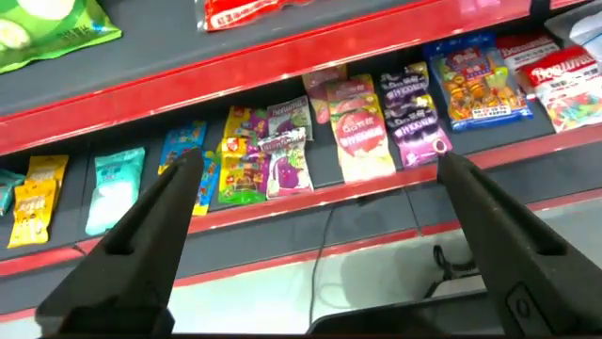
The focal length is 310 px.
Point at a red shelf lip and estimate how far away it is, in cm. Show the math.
Position in the image: (337, 43)
Opposite edges: (256, 47), (265, 83)
Apparent size = √((265 − 256)² + (83 − 47)²) = 37 px
Physical size ≈ 3.7 cm
Depth = focal length × physical size ÷ apparent size = 310 × 3.7 ÷ 37 = 31.0 cm
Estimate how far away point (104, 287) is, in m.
0.069
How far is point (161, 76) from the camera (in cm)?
32.7
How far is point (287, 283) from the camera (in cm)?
103.2
